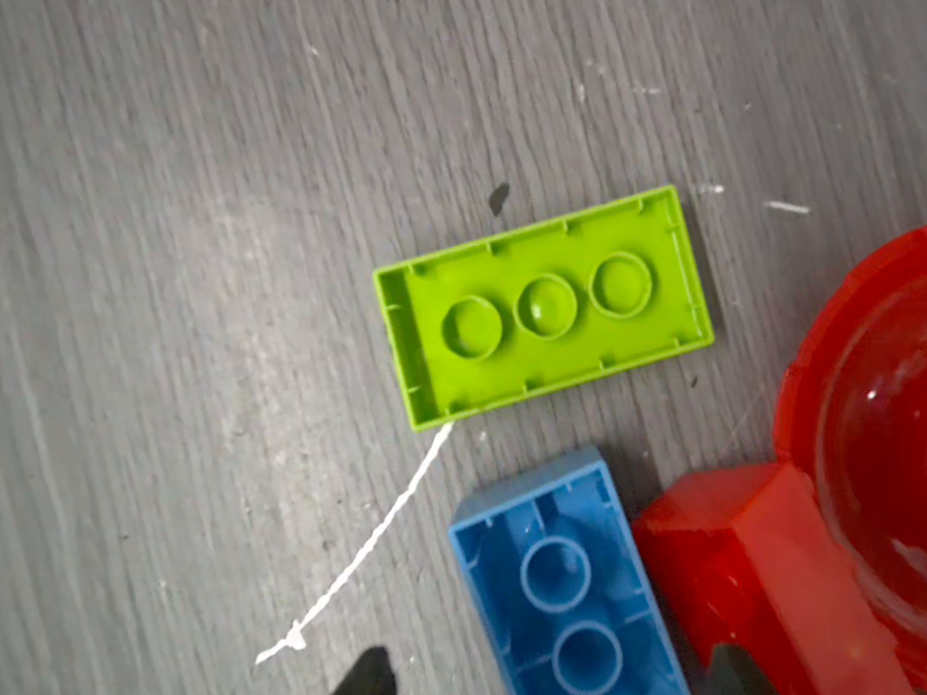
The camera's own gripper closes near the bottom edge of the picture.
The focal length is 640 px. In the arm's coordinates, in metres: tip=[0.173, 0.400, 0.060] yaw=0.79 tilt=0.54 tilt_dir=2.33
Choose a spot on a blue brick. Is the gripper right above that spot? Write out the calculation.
Blue brick: pixel (550, 562)
Going straight down, the gripper lands at: (549, 603)
Error right in the picture ~ 0.000 m
Error up in the picture ~ 0.006 m
Picture right, in the arm's axes = (cos(yaw), sin(yaw)) = (cos(0.79), sin(0.79)) = (0.704, 0.710)
Picture up, in the arm's axes = (-sin(yaw), cos(yaw)) = (-0.710, 0.704)
Move = error right * picture right + error up * picture up = 0.000 * (0.704, 0.710) + 0.006 * (-0.710, 0.704) = (-0.004, 0.004) m
New position = tip + move = (0.173, 0.400) + (-0.004, 0.004) = (0.169, 0.404) m
Length of the move = sqrt((-0.004)**2 + 0.004**2) = 0.006 m
Lined up (within 0.02 m)? 0.006 < 0.02, so yes
